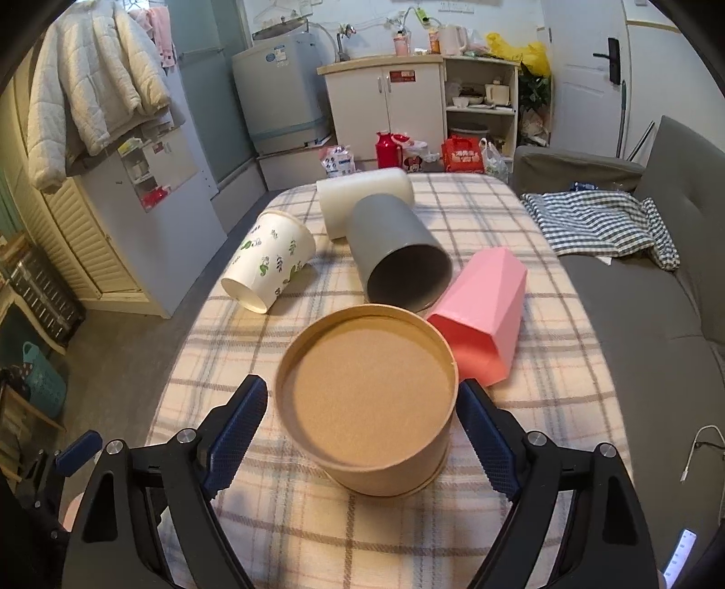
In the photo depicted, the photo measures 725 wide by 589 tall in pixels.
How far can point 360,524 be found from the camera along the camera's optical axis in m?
0.129

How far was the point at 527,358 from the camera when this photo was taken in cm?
18.6

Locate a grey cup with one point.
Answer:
[399,254]

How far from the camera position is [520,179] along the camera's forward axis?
2.488 ft

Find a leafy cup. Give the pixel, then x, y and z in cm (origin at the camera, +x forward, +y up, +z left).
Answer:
(270, 267), at (23.4, 3.2, 8.1)

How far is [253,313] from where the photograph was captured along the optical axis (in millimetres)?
261

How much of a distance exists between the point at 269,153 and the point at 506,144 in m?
1.648

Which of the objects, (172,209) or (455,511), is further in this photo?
(172,209)

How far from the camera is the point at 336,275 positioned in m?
0.282

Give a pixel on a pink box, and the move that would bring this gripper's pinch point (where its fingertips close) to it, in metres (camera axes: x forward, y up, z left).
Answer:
[480, 313], offset (0.018, 0.031, -0.065)

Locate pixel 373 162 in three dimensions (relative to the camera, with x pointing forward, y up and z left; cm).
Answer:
(168.9, 94.1, -6.8)

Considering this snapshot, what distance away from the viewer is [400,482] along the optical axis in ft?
0.341

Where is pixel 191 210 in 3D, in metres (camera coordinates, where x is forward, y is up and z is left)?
(1.157, 0.468, 0.857)

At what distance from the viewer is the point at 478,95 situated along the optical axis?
4.525ft

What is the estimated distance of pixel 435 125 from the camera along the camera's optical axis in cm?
142.7

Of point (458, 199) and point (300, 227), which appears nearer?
point (300, 227)

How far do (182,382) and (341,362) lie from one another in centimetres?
19.1

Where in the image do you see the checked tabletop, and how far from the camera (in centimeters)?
(521, 408), 16.2 centimeters

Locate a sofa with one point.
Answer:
[644,317]

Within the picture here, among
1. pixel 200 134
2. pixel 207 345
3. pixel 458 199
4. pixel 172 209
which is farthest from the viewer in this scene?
pixel 200 134

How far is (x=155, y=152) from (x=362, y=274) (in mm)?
1300

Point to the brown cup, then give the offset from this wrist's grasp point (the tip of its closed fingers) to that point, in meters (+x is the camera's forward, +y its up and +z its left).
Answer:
(367, 403), offset (-0.026, -0.002, -0.001)

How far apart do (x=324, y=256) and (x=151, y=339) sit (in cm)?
117.0
